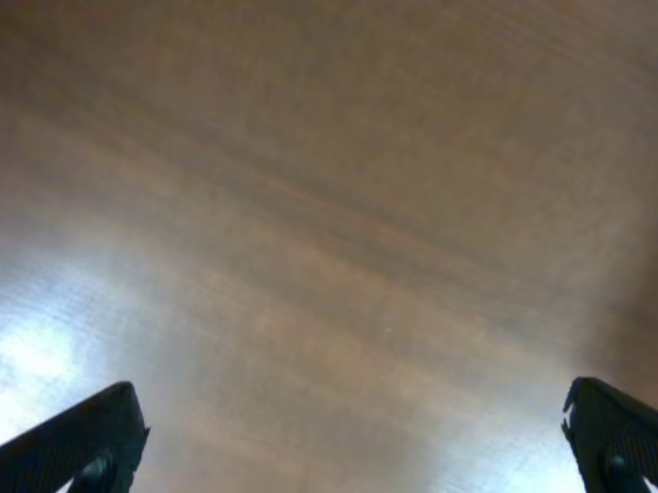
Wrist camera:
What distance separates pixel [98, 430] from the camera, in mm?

Roughly 82 mm.

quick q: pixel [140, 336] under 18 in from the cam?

Yes.

